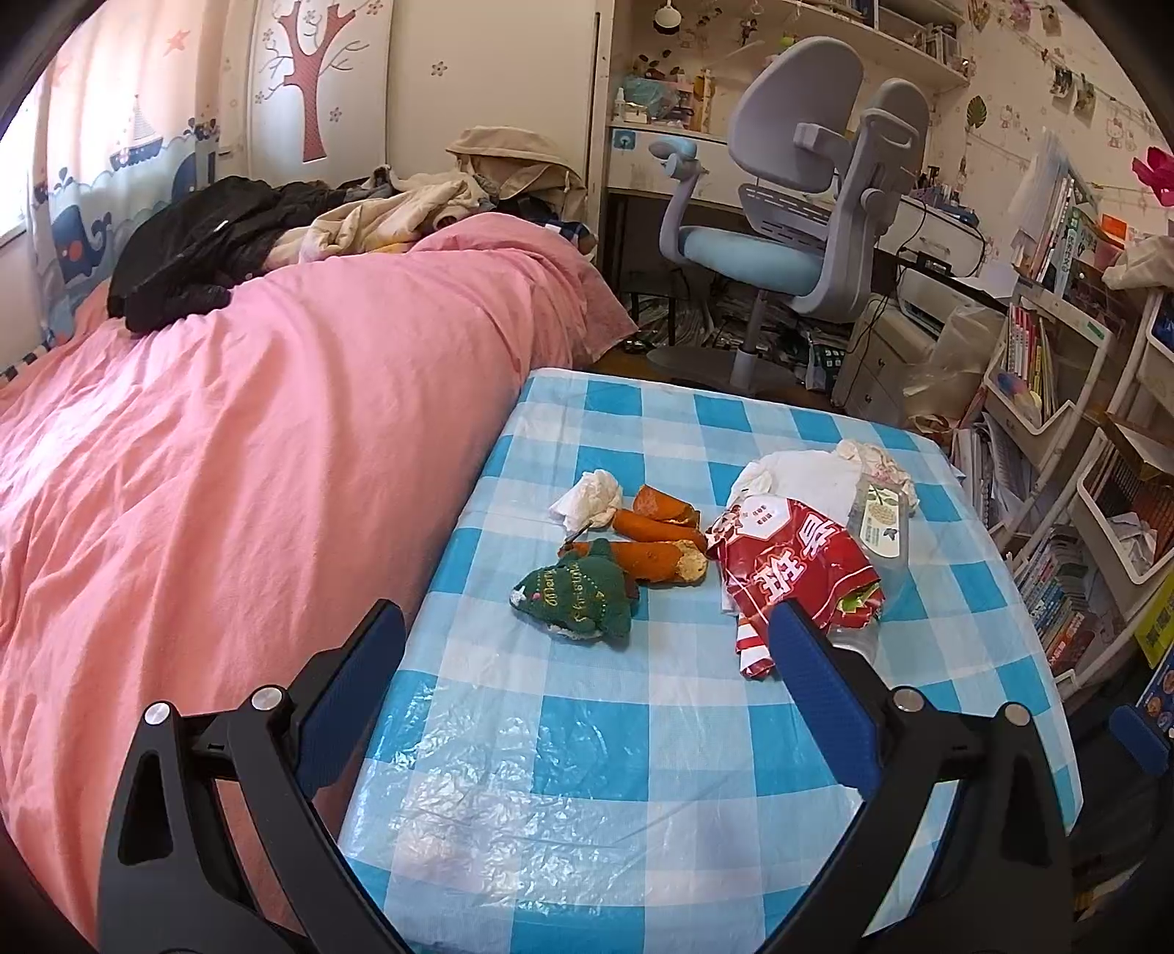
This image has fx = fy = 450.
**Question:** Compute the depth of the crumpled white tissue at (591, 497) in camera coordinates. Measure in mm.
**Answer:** 314

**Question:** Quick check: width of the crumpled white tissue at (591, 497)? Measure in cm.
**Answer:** 3.7

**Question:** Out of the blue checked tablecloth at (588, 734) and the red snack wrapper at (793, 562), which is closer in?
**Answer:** blue checked tablecloth

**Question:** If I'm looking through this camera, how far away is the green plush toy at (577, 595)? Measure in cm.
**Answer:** 24.0

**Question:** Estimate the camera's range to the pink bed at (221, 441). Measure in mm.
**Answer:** 253

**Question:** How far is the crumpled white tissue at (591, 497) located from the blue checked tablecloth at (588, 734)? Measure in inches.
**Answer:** 6.4

